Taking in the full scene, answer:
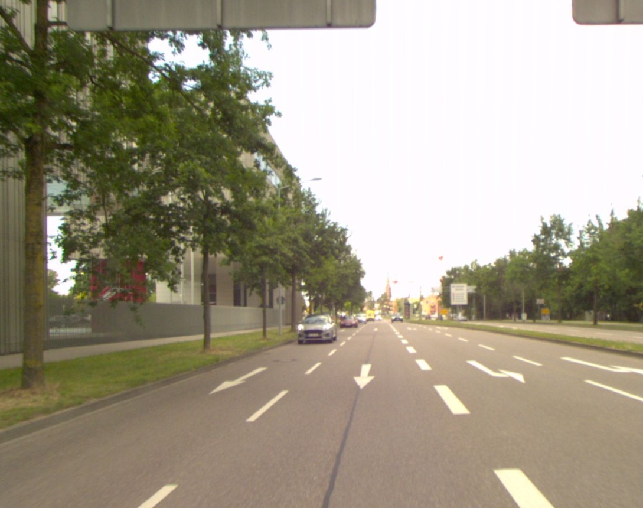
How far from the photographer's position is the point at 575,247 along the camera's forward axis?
48.4 m

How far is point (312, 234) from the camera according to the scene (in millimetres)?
36978

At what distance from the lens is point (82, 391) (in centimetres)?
1119

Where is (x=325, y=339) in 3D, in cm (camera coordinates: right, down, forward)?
(34, 438, 2695)

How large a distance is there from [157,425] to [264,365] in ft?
29.5

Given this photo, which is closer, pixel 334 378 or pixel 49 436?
pixel 49 436

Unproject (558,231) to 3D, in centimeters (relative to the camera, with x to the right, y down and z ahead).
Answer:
(2601, -233, 5655)

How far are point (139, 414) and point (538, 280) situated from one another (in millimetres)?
63908

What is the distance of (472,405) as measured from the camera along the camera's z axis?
8660 millimetres

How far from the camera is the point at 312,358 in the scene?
19.4 metres

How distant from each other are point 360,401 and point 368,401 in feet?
0.88

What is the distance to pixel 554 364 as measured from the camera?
14.0 m

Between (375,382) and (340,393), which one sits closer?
(340,393)

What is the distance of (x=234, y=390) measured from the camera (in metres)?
12.1

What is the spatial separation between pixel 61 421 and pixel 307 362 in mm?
9785

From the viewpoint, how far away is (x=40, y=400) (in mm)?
9847

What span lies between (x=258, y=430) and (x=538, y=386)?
5932 mm

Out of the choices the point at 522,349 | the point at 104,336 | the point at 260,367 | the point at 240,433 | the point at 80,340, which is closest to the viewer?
the point at 240,433

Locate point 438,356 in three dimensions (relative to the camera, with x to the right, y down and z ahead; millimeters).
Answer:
(4091, 3509, 17699)

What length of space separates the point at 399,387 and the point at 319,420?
342 centimetres

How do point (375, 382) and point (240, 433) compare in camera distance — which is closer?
point (240, 433)

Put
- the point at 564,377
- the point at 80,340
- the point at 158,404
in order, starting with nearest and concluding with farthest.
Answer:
the point at 158,404
the point at 564,377
the point at 80,340

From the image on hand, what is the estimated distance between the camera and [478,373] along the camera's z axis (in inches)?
511
